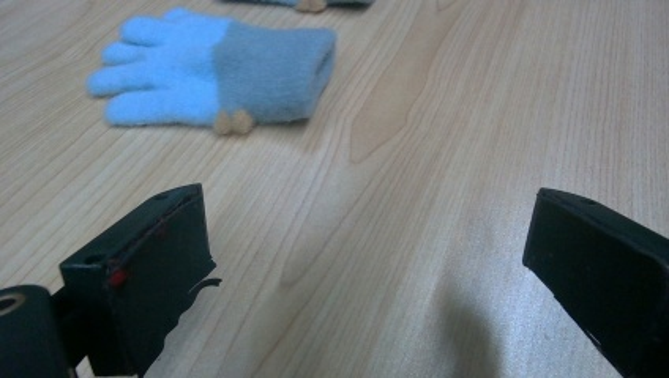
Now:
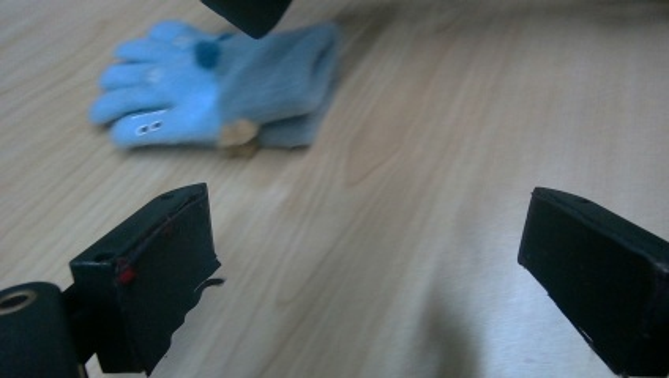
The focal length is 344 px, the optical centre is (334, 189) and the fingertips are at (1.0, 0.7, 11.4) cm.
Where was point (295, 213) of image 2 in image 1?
[298, 191]
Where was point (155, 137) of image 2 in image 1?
[150, 115]
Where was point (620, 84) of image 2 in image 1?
[627, 60]
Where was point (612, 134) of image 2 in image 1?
[620, 109]
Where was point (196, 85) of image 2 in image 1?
[196, 73]
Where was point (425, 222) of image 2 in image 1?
[433, 199]
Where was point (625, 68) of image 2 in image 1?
[631, 47]
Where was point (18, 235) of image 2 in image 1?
[1, 219]
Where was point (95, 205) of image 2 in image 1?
[85, 186]
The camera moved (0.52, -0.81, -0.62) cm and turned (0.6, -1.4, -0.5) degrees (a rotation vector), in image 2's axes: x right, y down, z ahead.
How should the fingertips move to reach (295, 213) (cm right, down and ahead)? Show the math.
Match in image 1: (298, 191)
Lens distortion: small
Without the rotation = (298, 191) rotated by (-0.6, 1.4, 0.5) degrees = (306, 194)
Parallax in y = 194 - 213 = -19 px
Pixels from centre = 194 - 189 = 5 px
Depth = (focal length · move down - pixels from centre · move ahead) / parallax = (344 · (-0.81) - 5 · (-0.62)) / (-19) = (-278.64 - (-3.1)) / (-19) = -275.54 / (-19) = 14.5 cm
Right of the camera = (x - centre x) · depth / focal length = (295 - 334) · 14.5 / 344 = -1.6 cm
Down from the camera = (y - centre y) · depth / focal length = (213 - 189) · 14.5 / 344 = 1.0 cm
From the fingertips = (right, down, depth) - fingertips = (-1.6, 1.0, 14.5) - (1.0, 0.7, 11.4) = (-2.6, 0.3, 3.1) cm
Between the fingers? no
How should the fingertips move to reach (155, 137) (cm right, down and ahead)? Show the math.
Match in image 1: (150, 115)
Lens distortion: small
Without the rotation = (150, 115) rotated by (-0.6, 1.4, 0.5) degrees = (162, 118)
Parallax in y = 118 - 137 = -19 px
Pixels from centre = 118 - 189 = -71 px
Depth = (focal length · move down - pixels from centre · move ahead) / parallax = (344 · (-0.81) - (-71) · (-0.62)) / (-19) = (-278.64 - 44.02) / (-19) = -322.66 / (-19) = 17.0 cm
Right of the camera = (x - centre x) · depth / focal length = (155 - 334) · 17.0 / 344 = -8.8 cm
Down from the camera = (y - centre y) · depth / focal length = (137 - 189) · 17.0 / 344 = -2.6 cm
From the fingertips = (right, down, depth) - fingertips = (-8.8, -2.6, 17.0) - (1.0, 0.7, 11.4) = (-9.8, -3.3, 5.6) cm
Between the fingers? no
